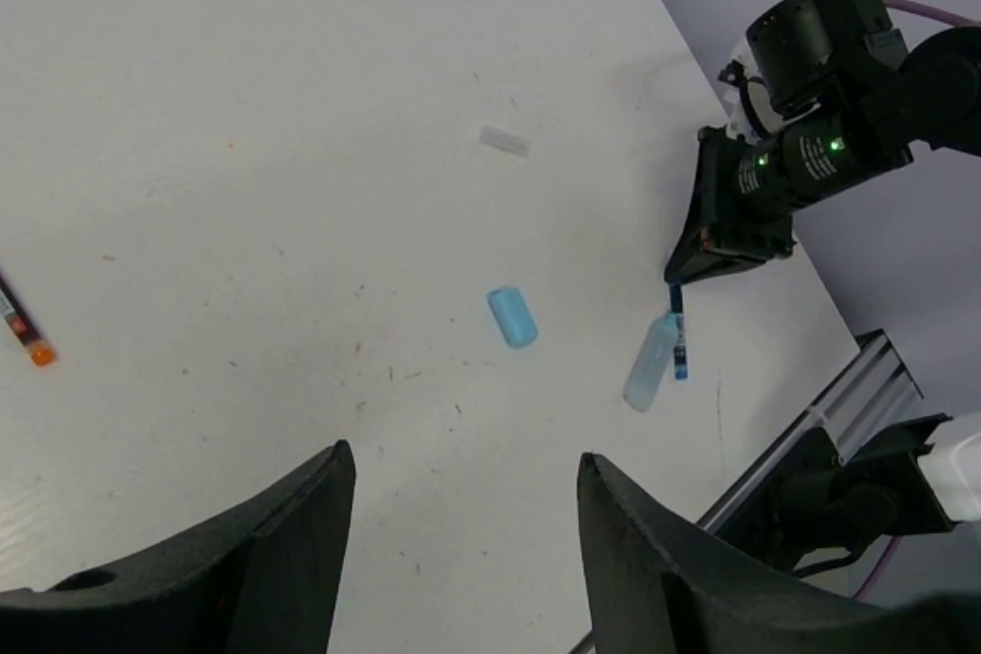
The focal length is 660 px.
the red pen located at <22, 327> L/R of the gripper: Left
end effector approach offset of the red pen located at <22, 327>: 149 millimeters
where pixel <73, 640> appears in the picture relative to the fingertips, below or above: Below
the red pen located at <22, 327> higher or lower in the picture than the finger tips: Higher
